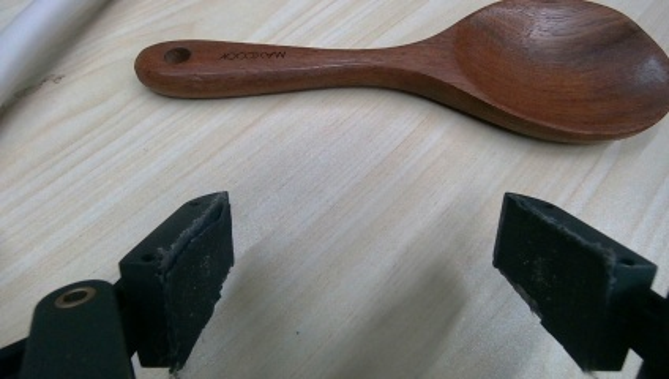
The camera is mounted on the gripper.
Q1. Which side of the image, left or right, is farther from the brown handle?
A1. right

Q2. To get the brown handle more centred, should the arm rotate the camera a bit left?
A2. yes

